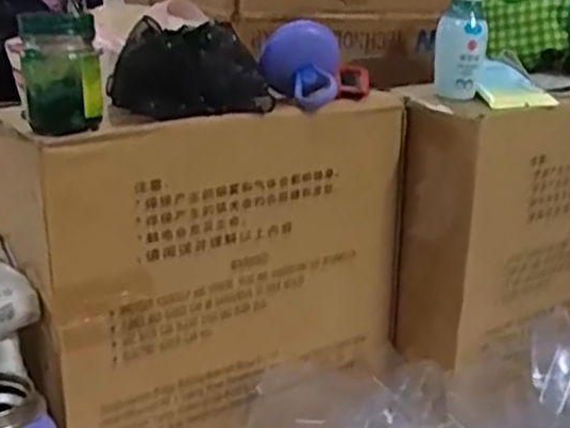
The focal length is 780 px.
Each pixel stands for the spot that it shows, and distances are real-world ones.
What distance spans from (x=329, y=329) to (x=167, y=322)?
0.483 feet

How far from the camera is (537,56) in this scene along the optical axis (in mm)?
695

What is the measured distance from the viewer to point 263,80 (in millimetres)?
548

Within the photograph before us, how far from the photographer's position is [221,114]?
0.513 metres

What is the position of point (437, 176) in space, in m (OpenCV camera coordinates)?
(0.118, -0.029, 0.597)

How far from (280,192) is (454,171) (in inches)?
5.26

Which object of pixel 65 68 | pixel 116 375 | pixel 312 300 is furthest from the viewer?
pixel 312 300

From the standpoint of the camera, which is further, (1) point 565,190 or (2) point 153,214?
(1) point 565,190

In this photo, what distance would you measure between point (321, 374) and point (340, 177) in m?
0.163

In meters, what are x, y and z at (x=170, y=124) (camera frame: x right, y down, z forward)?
(-0.071, -0.056, 0.496)

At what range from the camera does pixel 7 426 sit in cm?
41.4

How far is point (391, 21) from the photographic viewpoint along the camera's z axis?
833 mm

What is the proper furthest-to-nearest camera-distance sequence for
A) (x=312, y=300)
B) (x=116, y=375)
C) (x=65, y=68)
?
(x=312, y=300) > (x=116, y=375) > (x=65, y=68)

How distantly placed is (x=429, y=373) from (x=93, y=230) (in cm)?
25.2

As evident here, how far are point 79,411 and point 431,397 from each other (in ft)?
0.792

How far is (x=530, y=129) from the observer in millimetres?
593

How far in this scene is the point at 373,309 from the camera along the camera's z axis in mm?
647

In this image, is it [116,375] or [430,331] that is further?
[430,331]

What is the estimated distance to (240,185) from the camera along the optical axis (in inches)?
21.11

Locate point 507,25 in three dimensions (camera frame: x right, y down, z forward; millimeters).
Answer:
(201, -171, 695)

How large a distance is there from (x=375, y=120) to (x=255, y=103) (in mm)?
108

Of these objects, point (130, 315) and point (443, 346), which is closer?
point (130, 315)

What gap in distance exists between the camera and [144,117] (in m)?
0.497
